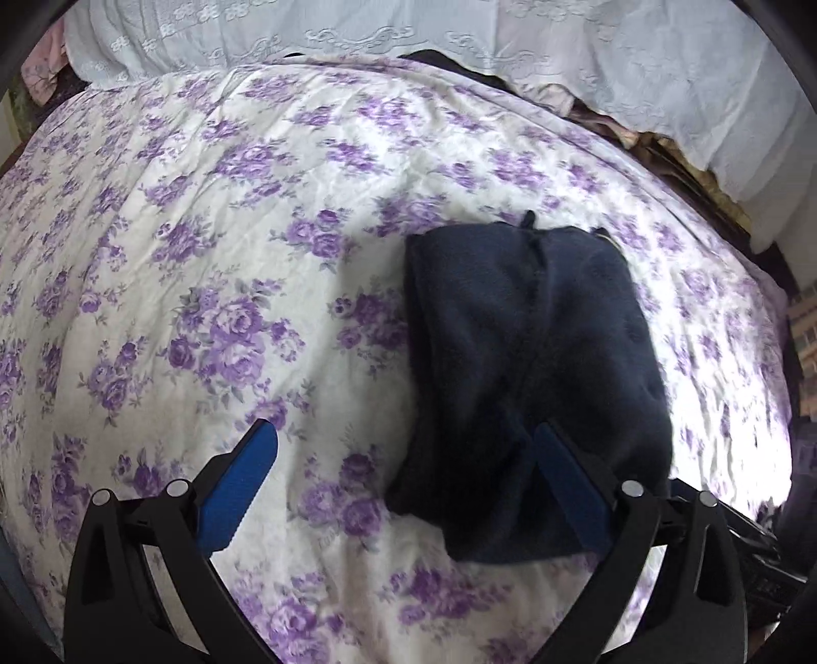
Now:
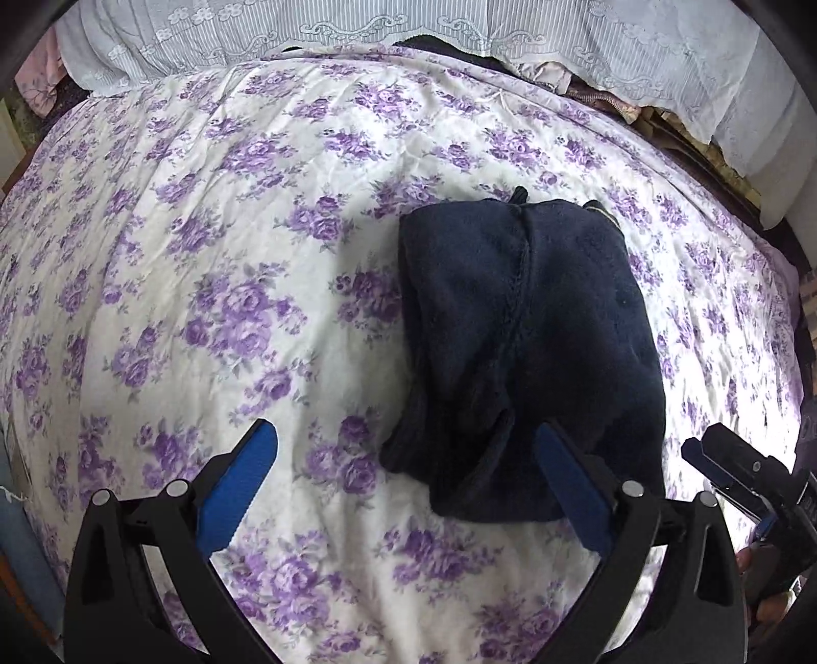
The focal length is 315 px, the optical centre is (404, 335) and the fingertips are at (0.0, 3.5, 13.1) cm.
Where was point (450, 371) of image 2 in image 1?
[461, 403]
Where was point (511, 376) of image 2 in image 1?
[523, 407]
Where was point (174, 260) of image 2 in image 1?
[159, 269]
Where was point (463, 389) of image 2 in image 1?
[475, 420]
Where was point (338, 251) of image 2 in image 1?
[338, 271]
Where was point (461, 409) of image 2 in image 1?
[473, 442]
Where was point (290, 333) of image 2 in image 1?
[285, 360]
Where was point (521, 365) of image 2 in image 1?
[534, 397]
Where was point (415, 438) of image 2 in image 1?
[424, 475]
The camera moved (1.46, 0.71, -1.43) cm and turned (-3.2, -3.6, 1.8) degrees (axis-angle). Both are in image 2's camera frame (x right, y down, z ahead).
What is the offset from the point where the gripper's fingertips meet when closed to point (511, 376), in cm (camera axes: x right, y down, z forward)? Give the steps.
Match in image 1: (523, 407)
Lens distortion: too large to triangulate
Estimated depth: about 15.8 cm
Right of the camera: about 5.6 cm
Down from the camera: about 2.2 cm
From the fingertips = (right, down, depth) - fingertips = (5.6, 2.2, 15.8) - (0.0, 3.5, 13.1) = (5.6, -1.3, 2.7) cm
Between the fingers? no
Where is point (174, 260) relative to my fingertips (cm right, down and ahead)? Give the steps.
Match in image 1: (159, 269)
Lens distortion: too large to triangulate
Estimated depth: about 18.1 cm
Right of the camera: about -16.9 cm
Down from the camera: about -5.5 cm
From the fingertips = (right, down, depth) - fingertips = (-16.9, -5.5, 18.1) - (0.0, 3.5, 13.1) = (-16.9, -9.0, 5.0) cm
Between the fingers? no
